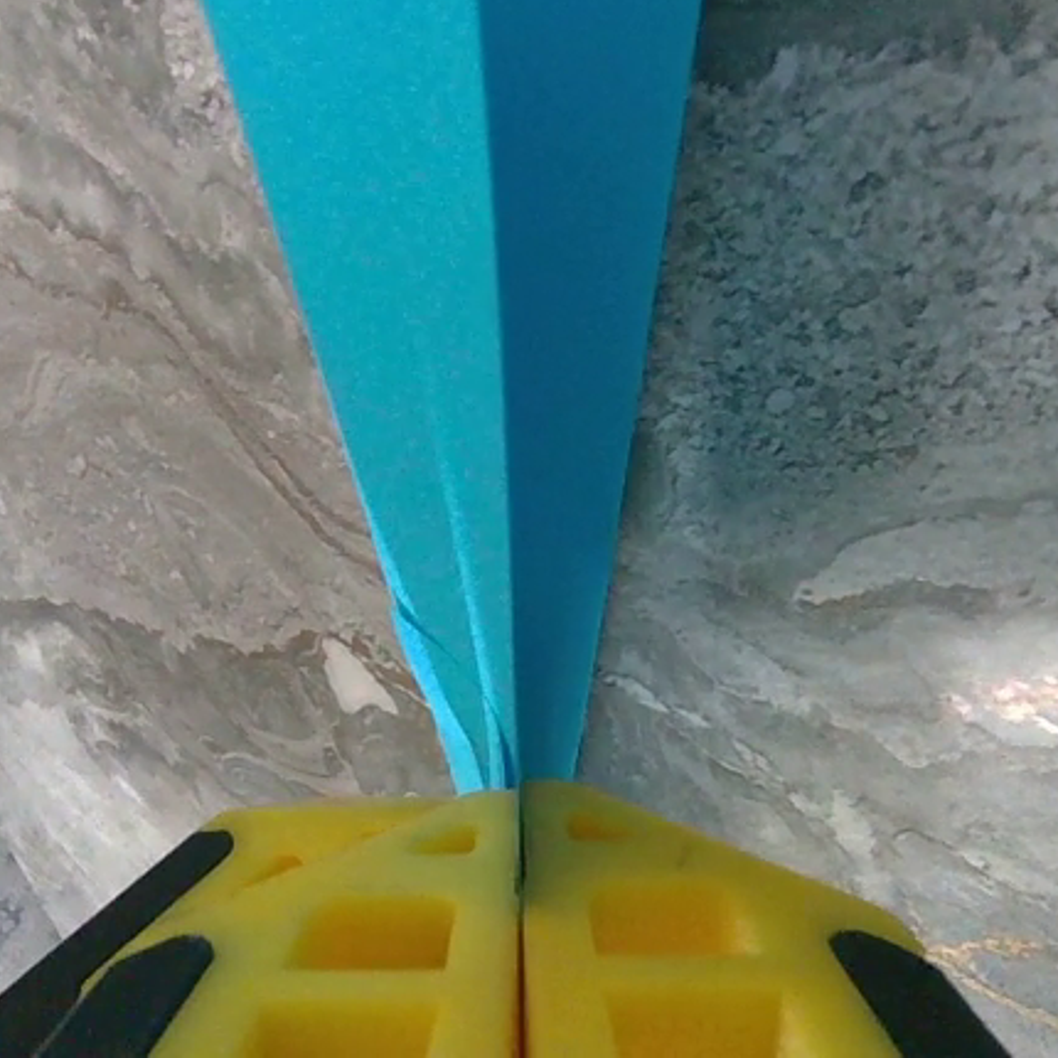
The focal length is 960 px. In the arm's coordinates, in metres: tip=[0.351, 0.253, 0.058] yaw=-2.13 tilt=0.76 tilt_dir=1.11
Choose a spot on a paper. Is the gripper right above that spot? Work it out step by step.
Paper: pixel (510, 247)
Spot straight below the gripper: (744, 634)
Gap right in the picture ≈ -0.026 m
Gap up in the picture ≈ 0.047 m
Picture right, in the arm's axes = (cos(yaw), sin(yaw)) = (cos(-2.13), sin(-2.13)) = (-0.531, -0.848)
Picture up, in the arm's axes = (-sin(yaw), cos(yaw)) = (0.848, -0.531)
Move = gap right × picture right + gap up × picture up = -0.026 × (-0.531, -0.848) + 0.047 × (0.848, -0.531) = (0.054, -0.003) m
Target = tip + move = (0.351, 0.253) + (0.054, -0.003) = (0.405, 0.250) m
Length of the move = √(0.054² + (-0.003)²) = 0.054 m
Lined up (within 0.02 m)? 0.054 ≥ 0.02, so no
